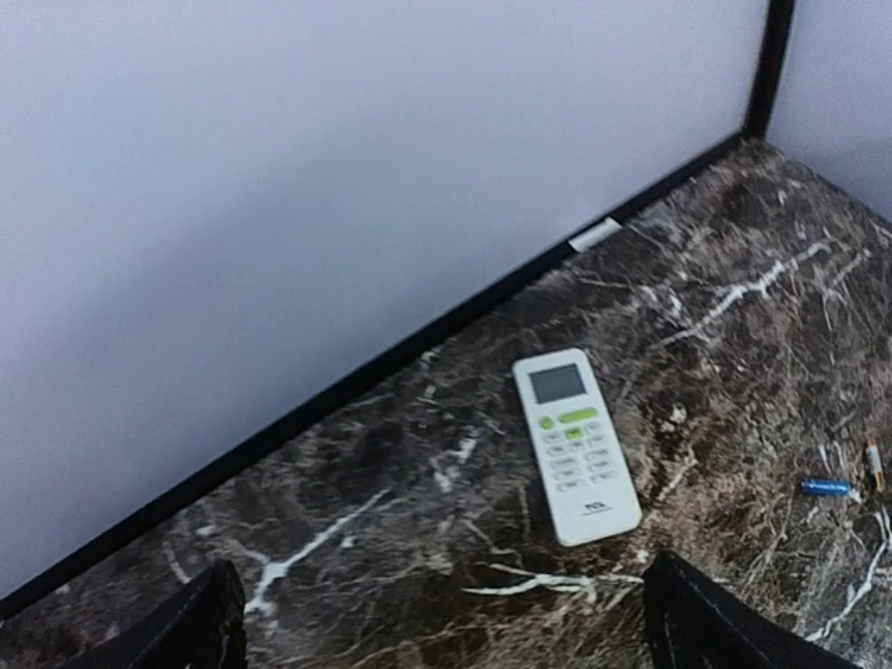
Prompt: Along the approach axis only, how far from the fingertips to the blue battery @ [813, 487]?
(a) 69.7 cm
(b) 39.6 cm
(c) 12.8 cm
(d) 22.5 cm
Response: (c)

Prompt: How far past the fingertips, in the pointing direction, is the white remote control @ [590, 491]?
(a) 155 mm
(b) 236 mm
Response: (a)

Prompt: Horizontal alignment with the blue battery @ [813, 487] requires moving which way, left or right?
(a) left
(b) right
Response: (b)

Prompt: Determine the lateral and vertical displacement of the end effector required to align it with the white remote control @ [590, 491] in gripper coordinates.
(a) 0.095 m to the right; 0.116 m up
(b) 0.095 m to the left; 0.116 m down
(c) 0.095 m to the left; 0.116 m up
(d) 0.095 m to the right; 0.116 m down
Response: (d)

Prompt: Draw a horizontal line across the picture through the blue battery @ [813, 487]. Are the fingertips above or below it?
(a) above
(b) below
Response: (b)

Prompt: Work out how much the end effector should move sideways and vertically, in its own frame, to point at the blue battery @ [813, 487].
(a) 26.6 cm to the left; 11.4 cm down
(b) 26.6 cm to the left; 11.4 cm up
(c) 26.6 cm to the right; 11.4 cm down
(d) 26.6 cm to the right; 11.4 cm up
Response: (c)

